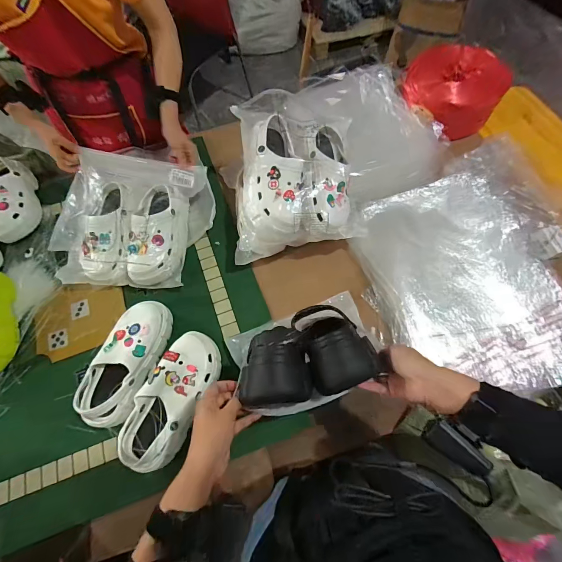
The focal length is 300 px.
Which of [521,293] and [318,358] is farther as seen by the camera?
[521,293]

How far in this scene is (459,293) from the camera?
0.65 meters

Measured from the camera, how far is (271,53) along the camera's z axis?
1808 mm

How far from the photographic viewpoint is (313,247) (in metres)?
0.76

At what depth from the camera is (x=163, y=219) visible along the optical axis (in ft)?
2.26

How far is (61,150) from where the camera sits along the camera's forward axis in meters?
0.71

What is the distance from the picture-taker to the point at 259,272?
0.74m

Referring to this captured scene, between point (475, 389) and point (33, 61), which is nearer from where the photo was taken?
point (475, 389)

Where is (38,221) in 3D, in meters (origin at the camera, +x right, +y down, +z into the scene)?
(-0.655, -0.161, 0.805)

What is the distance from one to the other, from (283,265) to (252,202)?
189 millimetres

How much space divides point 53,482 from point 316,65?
7.251ft

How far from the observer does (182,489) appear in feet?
1.09

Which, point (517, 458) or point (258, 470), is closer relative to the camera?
point (517, 458)

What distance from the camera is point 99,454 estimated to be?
23.49 inches

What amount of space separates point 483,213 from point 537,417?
1.687 feet

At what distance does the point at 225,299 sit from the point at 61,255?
43.8 cm

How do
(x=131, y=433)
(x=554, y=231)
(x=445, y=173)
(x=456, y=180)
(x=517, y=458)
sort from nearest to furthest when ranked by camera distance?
(x=517, y=458), (x=131, y=433), (x=554, y=231), (x=456, y=180), (x=445, y=173)

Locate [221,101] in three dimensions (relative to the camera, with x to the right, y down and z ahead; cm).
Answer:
(-37.0, -111.8, 185.4)

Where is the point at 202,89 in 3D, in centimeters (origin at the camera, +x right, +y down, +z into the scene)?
(-46.6, -113.4, 176.6)

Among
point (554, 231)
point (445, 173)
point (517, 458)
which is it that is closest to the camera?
point (517, 458)

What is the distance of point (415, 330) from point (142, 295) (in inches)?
24.77

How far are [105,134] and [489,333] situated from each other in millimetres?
1086

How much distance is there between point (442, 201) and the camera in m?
0.72
